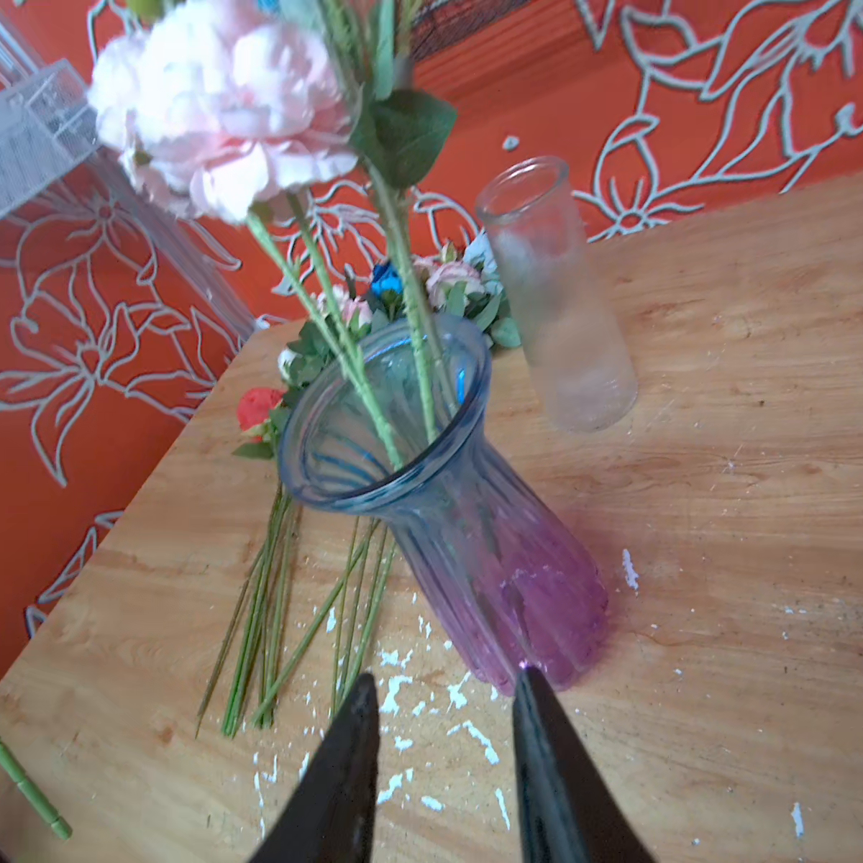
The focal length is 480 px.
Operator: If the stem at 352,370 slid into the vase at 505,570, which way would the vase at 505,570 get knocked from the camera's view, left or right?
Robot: Right.
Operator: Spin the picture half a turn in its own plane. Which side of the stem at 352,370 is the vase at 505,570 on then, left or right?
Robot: Left.
